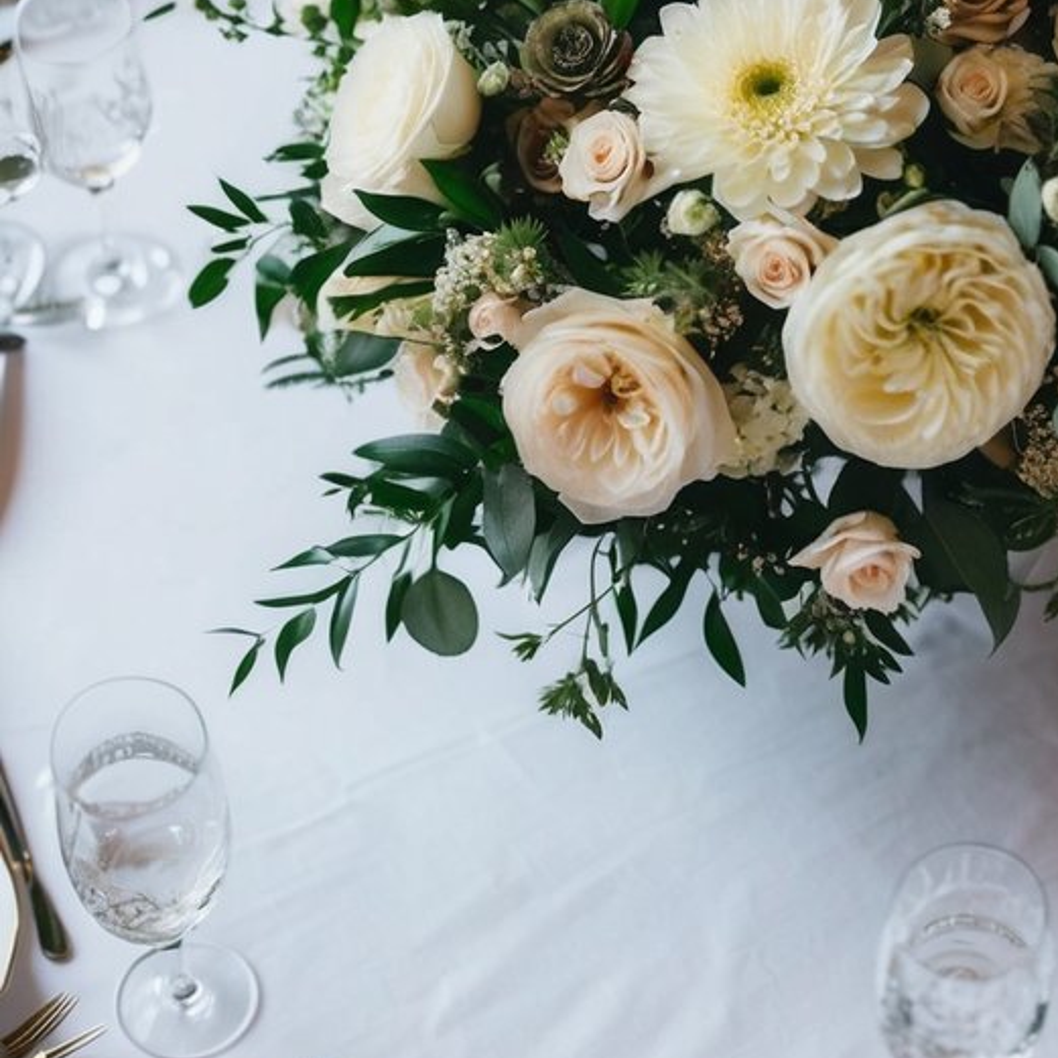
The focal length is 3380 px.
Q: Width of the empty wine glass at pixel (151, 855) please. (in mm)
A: 85
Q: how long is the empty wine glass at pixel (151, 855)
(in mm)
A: 209
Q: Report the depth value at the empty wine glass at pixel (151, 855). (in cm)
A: 182.3
